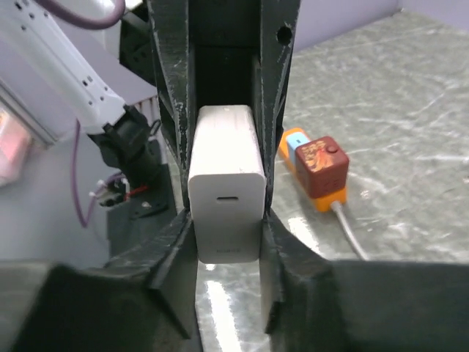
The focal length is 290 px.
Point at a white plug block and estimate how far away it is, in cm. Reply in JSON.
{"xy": [227, 176], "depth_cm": 10.4}
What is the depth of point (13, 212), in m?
0.598
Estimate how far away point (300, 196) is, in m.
0.451
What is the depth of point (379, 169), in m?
0.449
